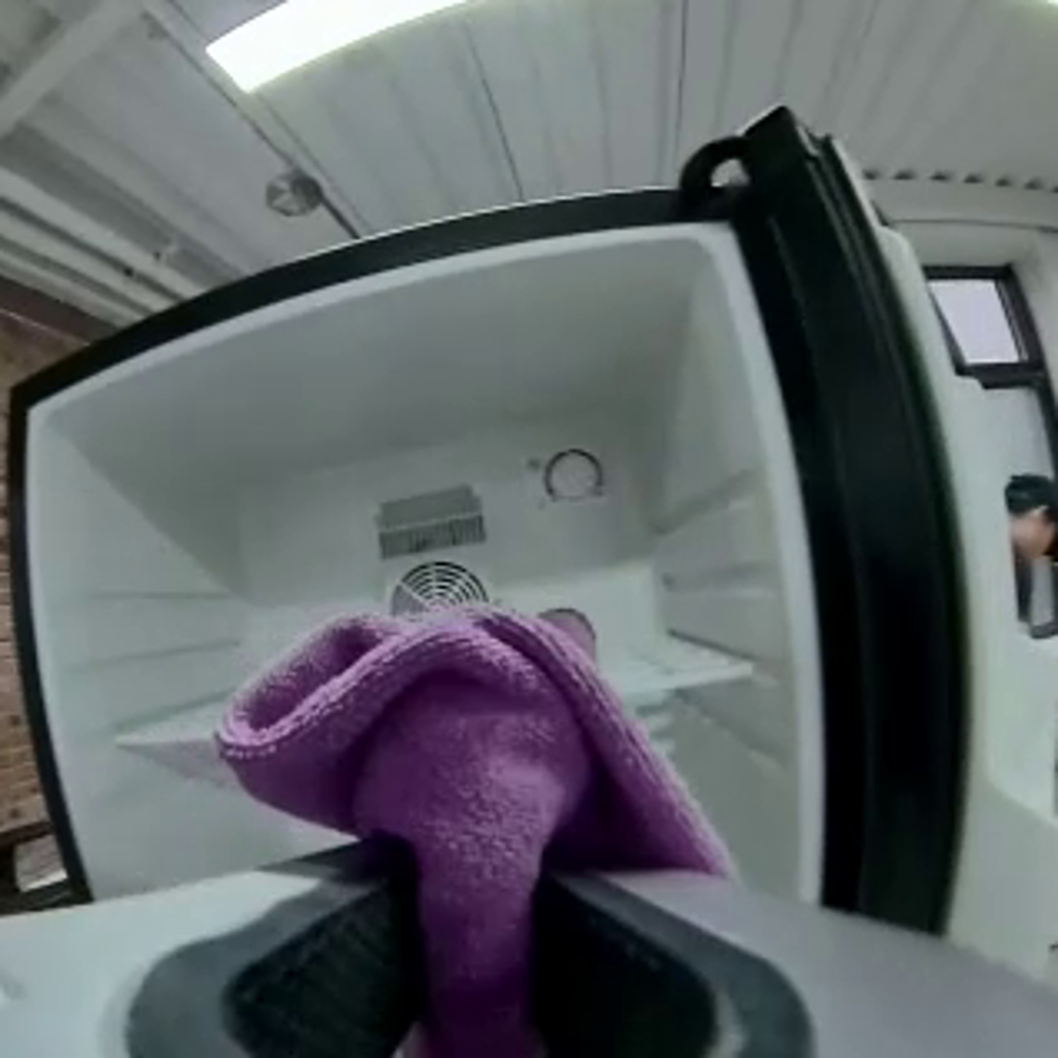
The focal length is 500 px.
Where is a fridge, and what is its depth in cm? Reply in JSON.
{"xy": [800, 550], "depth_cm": 15.3}
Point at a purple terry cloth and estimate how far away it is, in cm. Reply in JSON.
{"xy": [474, 733], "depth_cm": 9.4}
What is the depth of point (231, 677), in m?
0.382
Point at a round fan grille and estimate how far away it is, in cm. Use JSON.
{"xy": [437, 587], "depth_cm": 38.1}
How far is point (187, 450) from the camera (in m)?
0.311
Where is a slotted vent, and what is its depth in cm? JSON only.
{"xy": [437, 520], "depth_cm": 38.3}
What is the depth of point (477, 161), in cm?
160.8
